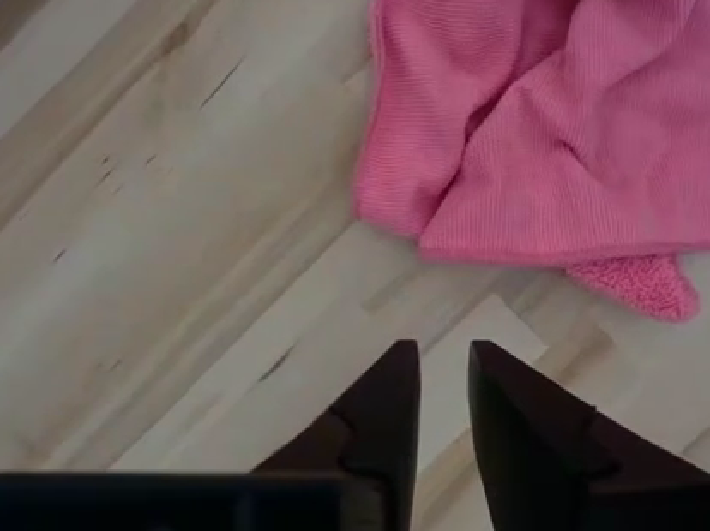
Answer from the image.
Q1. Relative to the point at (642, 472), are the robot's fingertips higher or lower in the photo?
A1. higher

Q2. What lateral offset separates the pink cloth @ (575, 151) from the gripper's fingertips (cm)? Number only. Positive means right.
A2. 6.7

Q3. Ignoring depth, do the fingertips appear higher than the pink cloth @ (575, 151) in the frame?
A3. no

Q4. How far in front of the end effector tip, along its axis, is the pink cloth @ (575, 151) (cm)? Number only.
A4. 15.0

